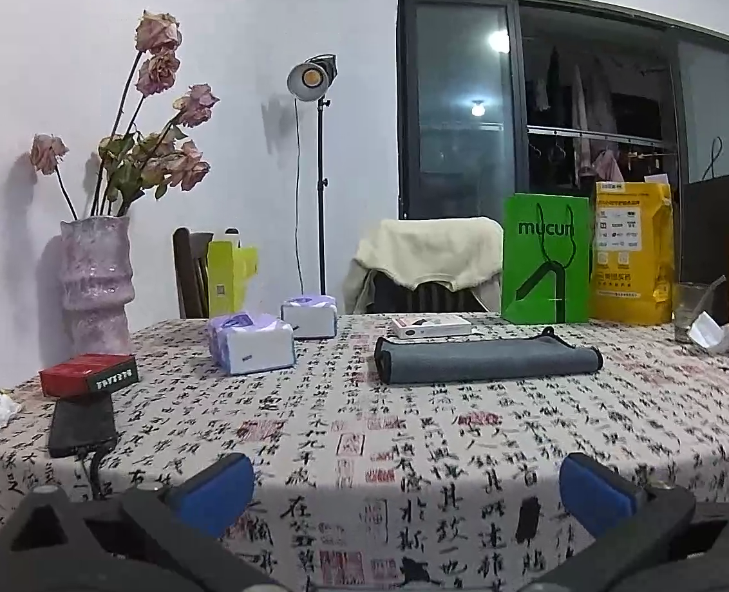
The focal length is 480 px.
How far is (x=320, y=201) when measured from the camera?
2.18m

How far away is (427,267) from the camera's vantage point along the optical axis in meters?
1.80

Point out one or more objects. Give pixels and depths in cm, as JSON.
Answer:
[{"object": "green bag", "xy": [546, 260], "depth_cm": 93.4}, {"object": "grey towel", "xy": [485, 357], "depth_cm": 57.9}, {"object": "white box", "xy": [431, 327], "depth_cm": 84.4}, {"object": "table", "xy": [346, 521], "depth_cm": 33.5}]

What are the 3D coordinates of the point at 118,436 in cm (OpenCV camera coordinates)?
(-24.8, 13.3, 41.9)

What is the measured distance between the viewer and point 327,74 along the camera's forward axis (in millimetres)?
1979

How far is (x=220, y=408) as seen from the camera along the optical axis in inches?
19.86

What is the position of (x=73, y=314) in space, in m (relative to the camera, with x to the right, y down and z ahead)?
(-0.480, 0.019, 0.689)

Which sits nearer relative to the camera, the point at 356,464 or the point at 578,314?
the point at 356,464

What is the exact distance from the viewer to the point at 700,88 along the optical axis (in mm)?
2253

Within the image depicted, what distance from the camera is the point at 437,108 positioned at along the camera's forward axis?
242.5cm

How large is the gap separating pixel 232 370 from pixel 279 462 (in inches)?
10.86

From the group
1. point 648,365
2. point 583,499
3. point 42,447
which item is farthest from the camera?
point 648,365

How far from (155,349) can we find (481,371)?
571 mm

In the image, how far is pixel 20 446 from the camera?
38.0cm

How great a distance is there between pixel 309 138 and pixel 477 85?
0.98 meters

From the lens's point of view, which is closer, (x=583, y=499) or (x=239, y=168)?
(x=583, y=499)

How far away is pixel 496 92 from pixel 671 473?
8.065 feet

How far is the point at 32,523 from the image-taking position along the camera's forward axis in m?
0.07
